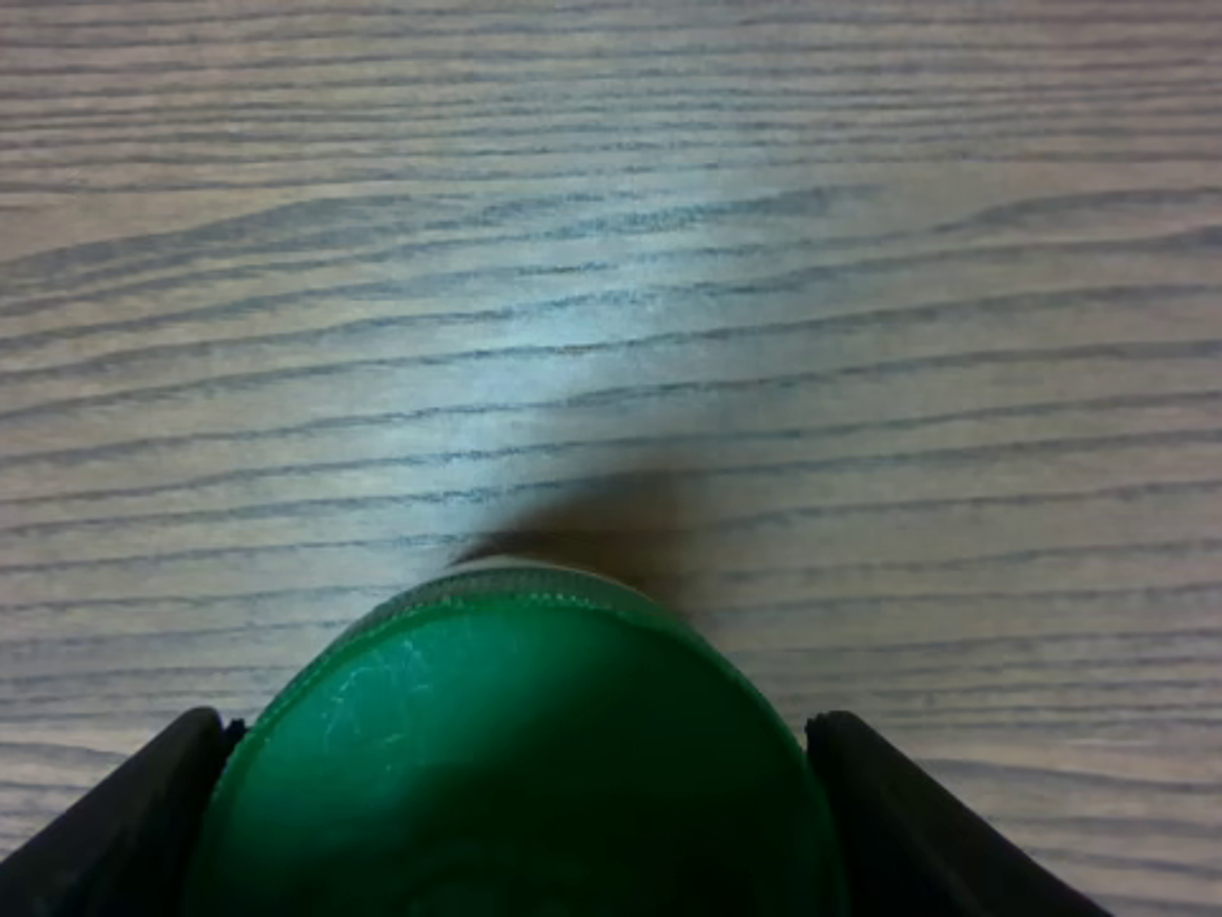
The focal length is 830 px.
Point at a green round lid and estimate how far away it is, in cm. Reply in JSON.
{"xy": [518, 760], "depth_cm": 7.4}
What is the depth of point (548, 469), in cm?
17.9
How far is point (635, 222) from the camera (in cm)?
17.6
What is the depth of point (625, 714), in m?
0.075
